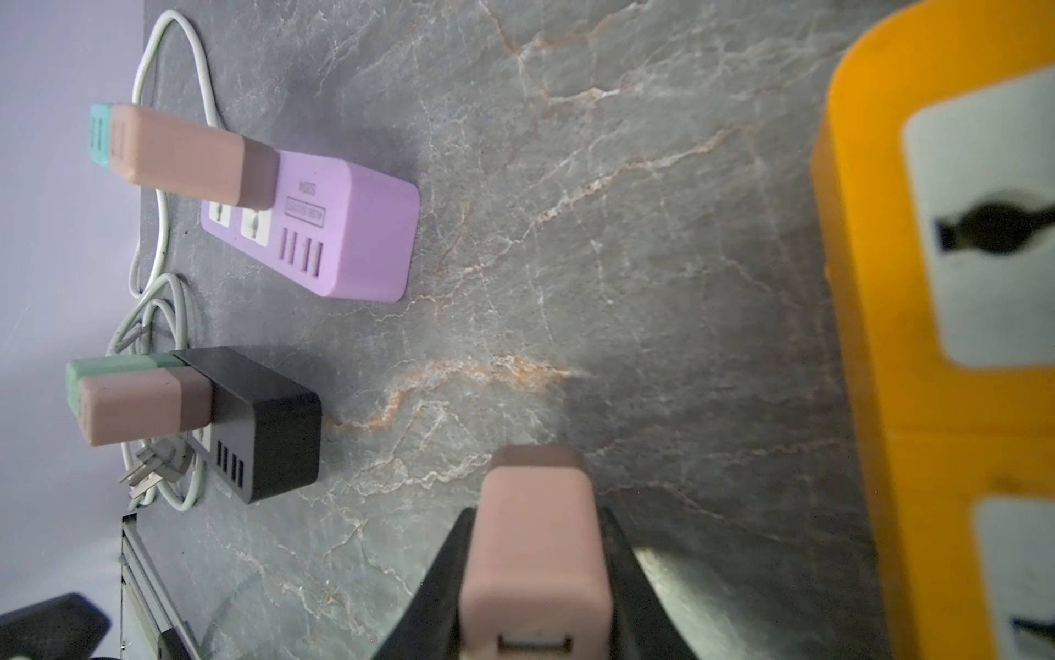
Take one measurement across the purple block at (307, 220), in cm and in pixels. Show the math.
Physical size ≈ 4.8 cm
Endpoints: (297, 282), (319, 156)
Size in pixels = sqrt((319 - 297)^2 + (282 - 156)^2) = 128 px
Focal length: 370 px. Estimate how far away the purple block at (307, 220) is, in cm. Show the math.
Distance = focal length * physical size / size in pixels = 370 * 4.8 / 128 = 13.9 cm
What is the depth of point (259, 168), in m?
0.157
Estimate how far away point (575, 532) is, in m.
0.070
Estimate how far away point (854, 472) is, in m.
0.079
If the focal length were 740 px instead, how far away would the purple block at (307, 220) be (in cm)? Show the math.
Distance = focal length * physical size / size in pixels = 740 * 4.8 / 128 = 27.8 cm
